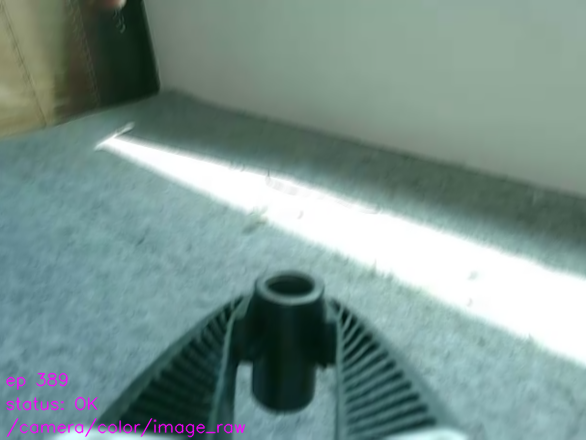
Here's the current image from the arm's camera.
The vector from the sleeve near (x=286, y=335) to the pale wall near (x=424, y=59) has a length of 418 millimeters.
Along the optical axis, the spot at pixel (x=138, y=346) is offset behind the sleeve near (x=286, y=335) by 169 millimeters.
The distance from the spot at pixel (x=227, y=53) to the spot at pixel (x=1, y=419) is 525 millimeters.
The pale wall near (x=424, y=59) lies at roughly 454 millimeters from the camera.
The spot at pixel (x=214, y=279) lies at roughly 333 millimeters from the camera.
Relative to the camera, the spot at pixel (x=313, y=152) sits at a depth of 520 millimeters.
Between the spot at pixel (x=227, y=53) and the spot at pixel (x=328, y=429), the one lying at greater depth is the spot at pixel (x=227, y=53).
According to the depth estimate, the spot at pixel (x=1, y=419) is 242 millimeters from the camera.
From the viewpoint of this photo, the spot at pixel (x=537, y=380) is 244 millimeters away.
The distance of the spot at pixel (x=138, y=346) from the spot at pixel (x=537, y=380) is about 241 millimeters.
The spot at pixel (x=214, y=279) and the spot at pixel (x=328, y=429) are 147 millimeters apart.
